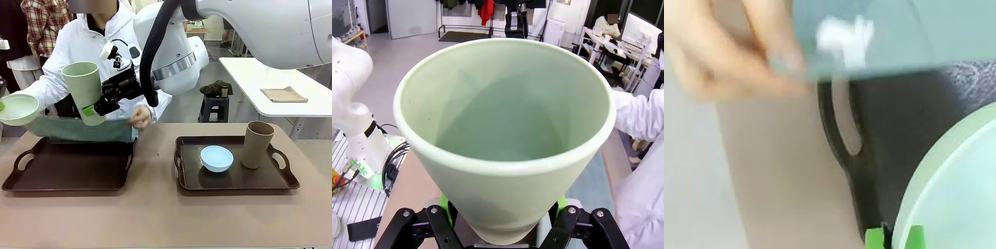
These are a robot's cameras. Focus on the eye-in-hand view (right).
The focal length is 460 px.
- How far away does the point at 858,174 sit from the point where this was shot, in mm?
- around 403 millimetres
- In this photo, does the point at 865,7 lie less than 200 millimetres from the point the shot was taken from? True or false?
- false
- Calculate the distance from the point at 937,117 to the point at 837,97. (Unit: mm)
- around 92 millimetres
- From the camera's point of view, is the point at 712,190 or the point at 937,117 farther away?
- the point at 712,190
- please estimate depth for the point at 736,23
(Unit: mm)
- around 416 millimetres
- Tell me the distance from the viewpoint to the point at 742,135. (Unit: mm)
- around 430 millimetres
- Estimate how far the point at 712,190 lies from the point at 742,135 in the physical scene. (Unit: mm)
- around 1008 millimetres
